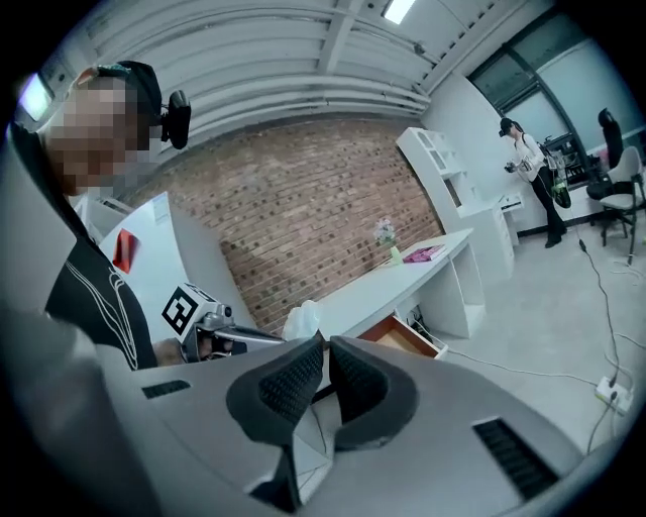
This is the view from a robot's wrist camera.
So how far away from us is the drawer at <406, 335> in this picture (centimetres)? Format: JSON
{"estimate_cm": 64.9}
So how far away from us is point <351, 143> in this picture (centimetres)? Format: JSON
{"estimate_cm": 146.1}
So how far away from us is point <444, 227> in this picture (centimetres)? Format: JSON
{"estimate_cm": 156.8}
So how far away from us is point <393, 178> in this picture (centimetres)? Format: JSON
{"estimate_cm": 154.1}
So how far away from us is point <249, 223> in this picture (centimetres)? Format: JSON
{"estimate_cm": 110.9}
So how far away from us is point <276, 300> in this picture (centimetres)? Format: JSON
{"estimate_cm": 109.6}
